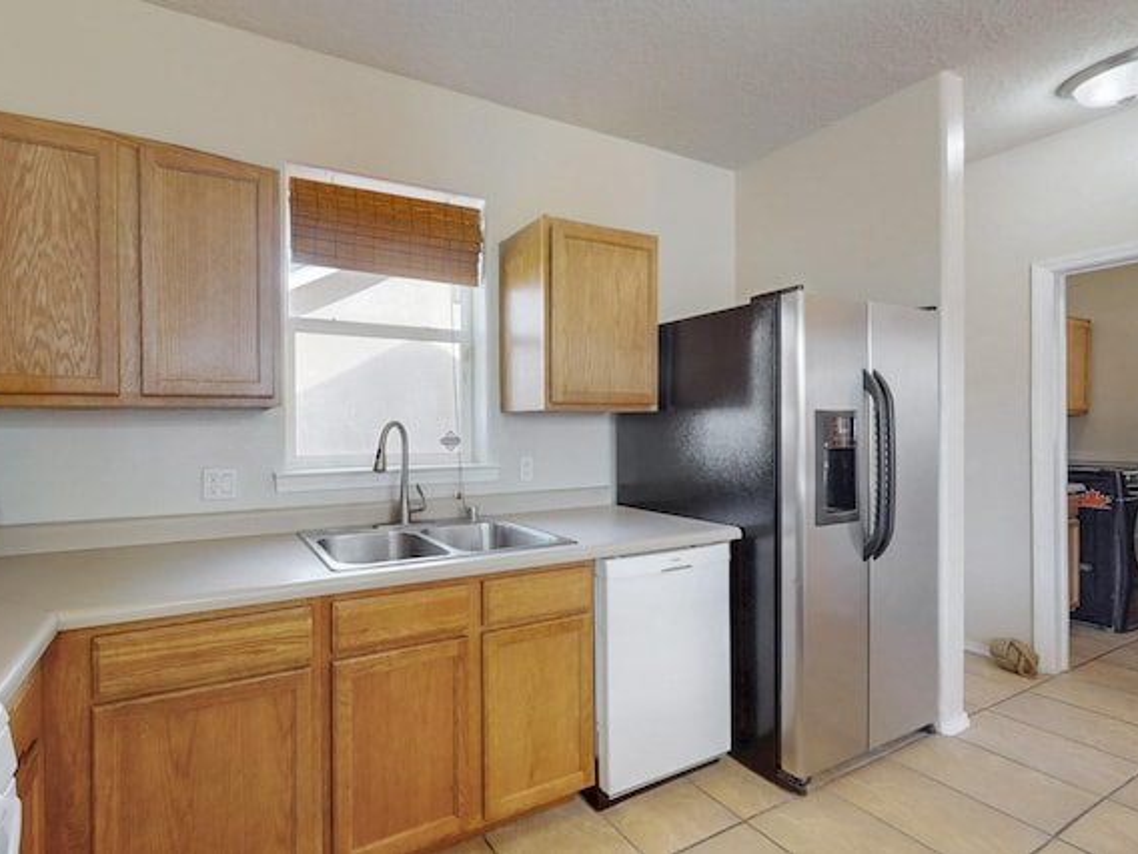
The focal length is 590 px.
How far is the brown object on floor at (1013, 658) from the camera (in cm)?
293.0
